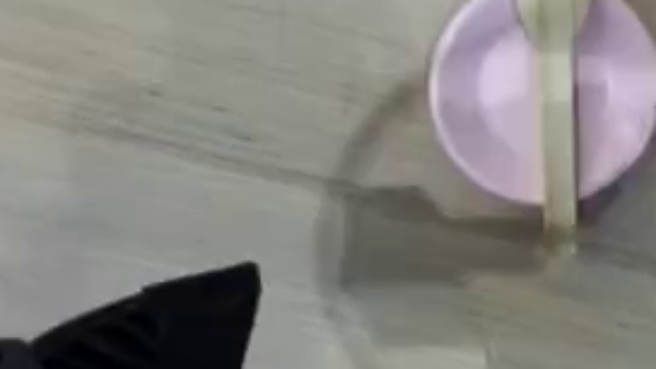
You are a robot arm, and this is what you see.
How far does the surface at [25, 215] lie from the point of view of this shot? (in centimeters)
about 35.8 cm
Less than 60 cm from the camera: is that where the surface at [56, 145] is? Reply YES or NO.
YES
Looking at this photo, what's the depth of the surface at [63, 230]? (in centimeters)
about 35.6 cm
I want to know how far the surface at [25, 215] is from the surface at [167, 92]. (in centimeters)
about 7.5 cm
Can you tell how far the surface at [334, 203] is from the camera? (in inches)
about 13.0 in
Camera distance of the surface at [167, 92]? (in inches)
about 13.3 in
